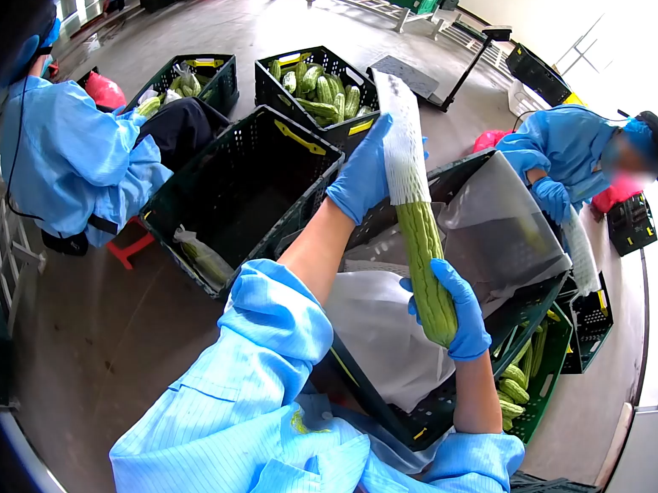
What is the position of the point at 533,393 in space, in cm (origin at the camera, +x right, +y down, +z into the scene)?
(83.7, 62.6, 71.3)

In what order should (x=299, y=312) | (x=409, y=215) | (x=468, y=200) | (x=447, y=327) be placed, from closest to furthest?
(x=299, y=312) → (x=447, y=327) → (x=409, y=215) → (x=468, y=200)

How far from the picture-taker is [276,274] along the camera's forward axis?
0.29 m

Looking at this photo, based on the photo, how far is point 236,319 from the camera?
26.7 cm

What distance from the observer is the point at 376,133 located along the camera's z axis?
335 mm

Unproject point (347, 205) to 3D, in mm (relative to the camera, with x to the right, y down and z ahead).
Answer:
(24, -55, 349)

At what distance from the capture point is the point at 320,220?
344 mm

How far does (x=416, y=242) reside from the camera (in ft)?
1.09

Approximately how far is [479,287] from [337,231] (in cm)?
64.9

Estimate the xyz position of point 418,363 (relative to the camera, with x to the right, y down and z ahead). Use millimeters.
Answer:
(191, 260, 510)

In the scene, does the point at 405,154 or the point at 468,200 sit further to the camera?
the point at 468,200

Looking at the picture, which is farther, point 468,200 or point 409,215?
point 468,200

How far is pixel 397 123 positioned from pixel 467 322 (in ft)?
0.97

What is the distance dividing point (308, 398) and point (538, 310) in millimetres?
527

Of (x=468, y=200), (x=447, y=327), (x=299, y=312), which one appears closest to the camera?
(x=299, y=312)

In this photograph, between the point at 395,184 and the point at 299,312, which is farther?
the point at 395,184

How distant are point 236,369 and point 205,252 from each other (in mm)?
809

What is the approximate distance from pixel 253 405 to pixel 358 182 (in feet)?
0.96

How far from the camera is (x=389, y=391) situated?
1.510 ft

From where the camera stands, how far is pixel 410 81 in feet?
4.30

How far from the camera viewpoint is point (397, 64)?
1.40 m

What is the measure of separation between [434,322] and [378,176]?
0.22 metres

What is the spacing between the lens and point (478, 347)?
0.947ft
